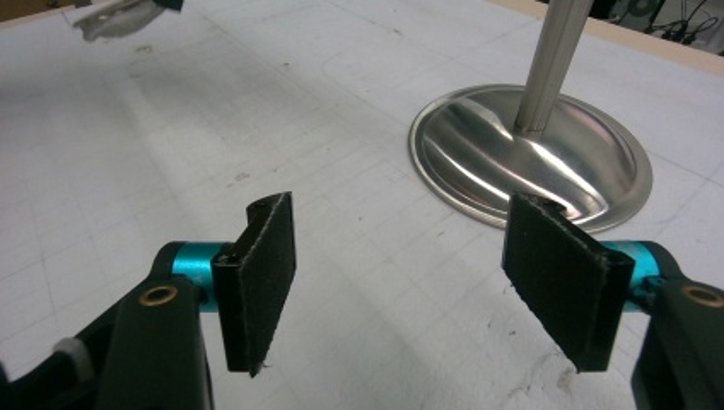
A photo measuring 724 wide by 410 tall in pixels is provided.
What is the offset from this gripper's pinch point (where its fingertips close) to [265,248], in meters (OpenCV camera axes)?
(-0.030, 0.003, -0.032)

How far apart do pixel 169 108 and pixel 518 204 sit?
285 millimetres

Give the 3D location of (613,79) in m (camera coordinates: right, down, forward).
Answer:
(0.201, -0.099, 0.293)

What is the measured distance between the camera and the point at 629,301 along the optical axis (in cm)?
7.1

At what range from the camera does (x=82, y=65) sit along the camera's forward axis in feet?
1.148

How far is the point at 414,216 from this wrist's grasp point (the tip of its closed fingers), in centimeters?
9.7

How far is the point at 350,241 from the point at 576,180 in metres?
0.132

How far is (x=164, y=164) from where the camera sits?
0.247 meters

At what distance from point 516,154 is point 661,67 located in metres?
0.188

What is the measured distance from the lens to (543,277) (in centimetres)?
8.7

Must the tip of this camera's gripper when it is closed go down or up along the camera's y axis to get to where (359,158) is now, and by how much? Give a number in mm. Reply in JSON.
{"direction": "up", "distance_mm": 37}

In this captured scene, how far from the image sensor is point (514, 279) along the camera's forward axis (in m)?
0.104

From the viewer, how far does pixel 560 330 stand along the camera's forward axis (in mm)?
80

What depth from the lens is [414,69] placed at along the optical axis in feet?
1.043

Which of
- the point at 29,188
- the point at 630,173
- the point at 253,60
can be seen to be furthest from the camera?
the point at 253,60

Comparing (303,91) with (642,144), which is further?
(303,91)

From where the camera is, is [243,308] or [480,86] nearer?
[243,308]

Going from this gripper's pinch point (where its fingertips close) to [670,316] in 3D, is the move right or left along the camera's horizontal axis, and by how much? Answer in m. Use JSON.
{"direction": "right", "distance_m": 0.041}

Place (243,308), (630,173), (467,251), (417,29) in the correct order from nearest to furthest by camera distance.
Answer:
(243,308) → (467,251) → (630,173) → (417,29)

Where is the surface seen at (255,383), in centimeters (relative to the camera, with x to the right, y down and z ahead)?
(-4.3, 7.3, 15.1)

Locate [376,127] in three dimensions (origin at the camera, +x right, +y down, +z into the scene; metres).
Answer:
(0.011, -0.055, 0.264)

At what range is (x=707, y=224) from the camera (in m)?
0.194

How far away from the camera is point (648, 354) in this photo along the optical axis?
0.066m

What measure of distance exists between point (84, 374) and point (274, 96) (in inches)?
10.45

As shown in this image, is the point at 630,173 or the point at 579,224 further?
the point at 630,173

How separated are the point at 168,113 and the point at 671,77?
0.397 m

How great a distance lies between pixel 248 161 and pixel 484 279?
0.163 m
